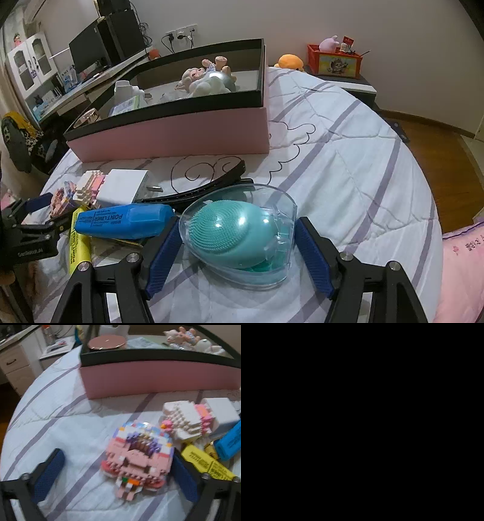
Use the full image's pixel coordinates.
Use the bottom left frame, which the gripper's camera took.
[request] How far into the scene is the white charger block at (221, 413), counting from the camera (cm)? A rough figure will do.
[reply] Its depth is about 11 cm.
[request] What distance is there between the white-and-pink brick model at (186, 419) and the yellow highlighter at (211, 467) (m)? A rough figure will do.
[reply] Roughly 0.05 m.
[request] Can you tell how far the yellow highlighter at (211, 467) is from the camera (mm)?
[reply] The depth is 86 mm.
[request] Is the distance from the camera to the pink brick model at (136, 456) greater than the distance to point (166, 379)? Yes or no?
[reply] No
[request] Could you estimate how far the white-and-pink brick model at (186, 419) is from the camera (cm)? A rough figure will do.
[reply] Somewhere near 10 cm.
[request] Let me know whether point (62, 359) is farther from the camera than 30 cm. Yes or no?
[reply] No
